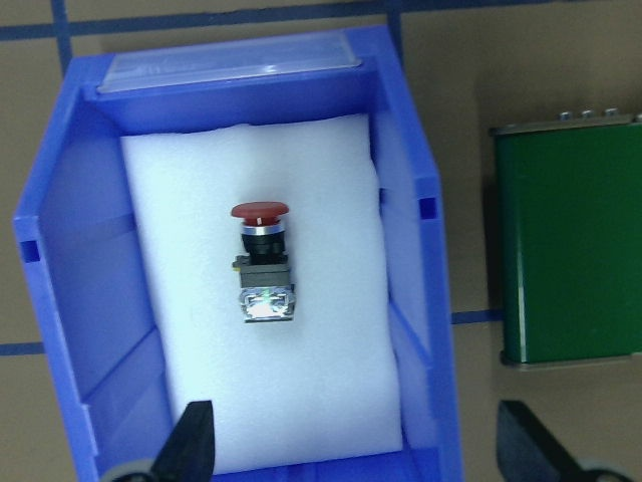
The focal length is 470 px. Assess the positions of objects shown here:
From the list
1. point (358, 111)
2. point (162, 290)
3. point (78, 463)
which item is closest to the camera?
point (78, 463)

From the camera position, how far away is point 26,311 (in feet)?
1.190

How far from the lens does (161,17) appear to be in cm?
33.0

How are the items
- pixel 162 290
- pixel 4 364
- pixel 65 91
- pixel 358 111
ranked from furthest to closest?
1. pixel 4 364
2. pixel 162 290
3. pixel 358 111
4. pixel 65 91

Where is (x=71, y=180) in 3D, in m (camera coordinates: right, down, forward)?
(-0.137, -0.034, 0.253)

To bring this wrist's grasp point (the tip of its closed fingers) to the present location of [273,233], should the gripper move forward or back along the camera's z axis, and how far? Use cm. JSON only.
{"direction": "forward", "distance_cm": 13.7}

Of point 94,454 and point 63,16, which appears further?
point 63,16

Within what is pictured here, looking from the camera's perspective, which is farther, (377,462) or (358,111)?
(377,462)

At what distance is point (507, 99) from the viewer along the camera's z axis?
34.6 cm

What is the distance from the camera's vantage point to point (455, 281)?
367mm

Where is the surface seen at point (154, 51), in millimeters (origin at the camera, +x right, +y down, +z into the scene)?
(-106, -120, 291)

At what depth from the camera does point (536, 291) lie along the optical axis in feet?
0.986

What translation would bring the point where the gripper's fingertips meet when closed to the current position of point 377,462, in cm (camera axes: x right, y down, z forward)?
(2.8, 10.7, 18.9)

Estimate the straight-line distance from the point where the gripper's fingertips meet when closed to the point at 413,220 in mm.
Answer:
102

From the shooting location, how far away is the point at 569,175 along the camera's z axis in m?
0.288

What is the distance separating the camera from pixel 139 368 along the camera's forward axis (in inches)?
11.96

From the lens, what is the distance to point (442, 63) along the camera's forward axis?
0.341 m

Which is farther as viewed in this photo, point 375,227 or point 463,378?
point 463,378

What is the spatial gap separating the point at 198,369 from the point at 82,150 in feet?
0.562

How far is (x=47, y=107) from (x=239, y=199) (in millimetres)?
158

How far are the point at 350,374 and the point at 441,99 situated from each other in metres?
0.214

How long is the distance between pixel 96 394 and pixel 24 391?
0.575ft

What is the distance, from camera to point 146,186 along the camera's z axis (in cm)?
32.1

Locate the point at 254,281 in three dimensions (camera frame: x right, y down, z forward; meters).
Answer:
(-0.045, 0.025, 0.303)

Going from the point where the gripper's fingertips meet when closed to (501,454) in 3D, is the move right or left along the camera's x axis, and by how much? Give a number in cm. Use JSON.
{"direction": "right", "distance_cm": 4.2}

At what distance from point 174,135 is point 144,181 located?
0.124 feet

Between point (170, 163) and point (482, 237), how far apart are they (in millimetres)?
238
